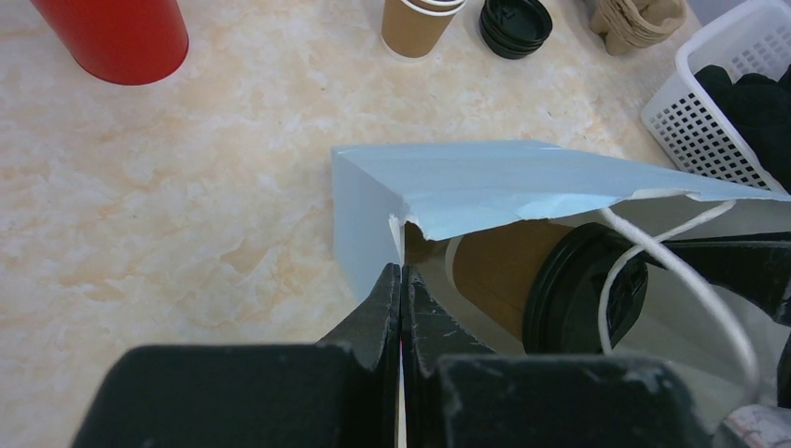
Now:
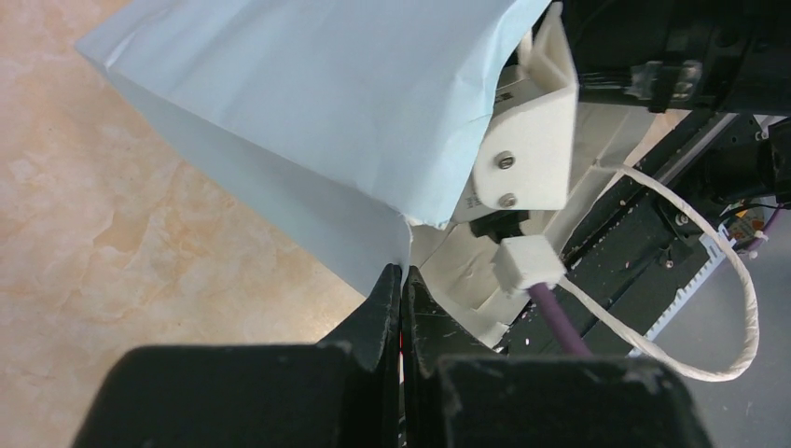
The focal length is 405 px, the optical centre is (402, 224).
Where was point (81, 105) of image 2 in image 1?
[251, 156]
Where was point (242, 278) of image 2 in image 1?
[322, 323]
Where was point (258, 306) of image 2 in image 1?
hidden
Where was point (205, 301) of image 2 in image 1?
[286, 334]
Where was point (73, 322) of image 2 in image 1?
[179, 317]
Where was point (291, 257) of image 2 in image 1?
hidden
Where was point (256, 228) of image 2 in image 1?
[346, 284]
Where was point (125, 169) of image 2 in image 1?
[263, 209]
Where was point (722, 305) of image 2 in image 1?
out of view
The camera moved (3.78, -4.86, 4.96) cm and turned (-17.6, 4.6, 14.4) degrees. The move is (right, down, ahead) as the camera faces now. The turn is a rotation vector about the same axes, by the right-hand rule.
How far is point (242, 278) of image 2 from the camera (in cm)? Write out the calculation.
Match in image 1: (322, 323)
Lens distortion: small
Without the rotation = (322, 323) rotated by (17.6, -4.6, -14.4) degrees = (302, 219)
Shift in x = 302 − 242 = 60 px
Pixels from centre = 302 − 402 = -100 px
Depth = (focal length × move right − pixels from centre × move ahead) ÷ shift = (405 × 3.78 − (-100) × 4.96) ÷ 60 = (1530.9 − (-496)) ÷ 60 = 2026.9 ÷ 60 = 33.8 cm
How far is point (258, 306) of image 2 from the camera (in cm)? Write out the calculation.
Match in image 1: hidden, so can't triangulate
Depth by eye ≈ 33.3 cm
